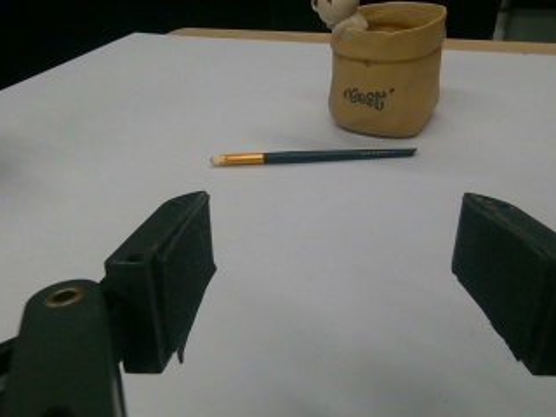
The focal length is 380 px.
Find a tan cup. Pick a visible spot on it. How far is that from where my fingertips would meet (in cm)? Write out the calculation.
Where the fingertips would meet: at (333, 230), depth ≈ 11.2 cm
Tan cup: at (384, 87), depth ≈ 25.3 cm
Ahead = object depth − fingertip depth = 25.3 − 11.2 = 14.1 cm
Right of the fingertips ≈ 4.6 cm
Down from the fingertips ≈ -8.8 cm
Distance = √(ahead² + right² + down²) = √(14.1² + 4.6² + (-8.8)²) = 17.2 cm
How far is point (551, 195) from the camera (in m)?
0.214
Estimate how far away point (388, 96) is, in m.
0.256
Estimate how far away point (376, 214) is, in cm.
22.5
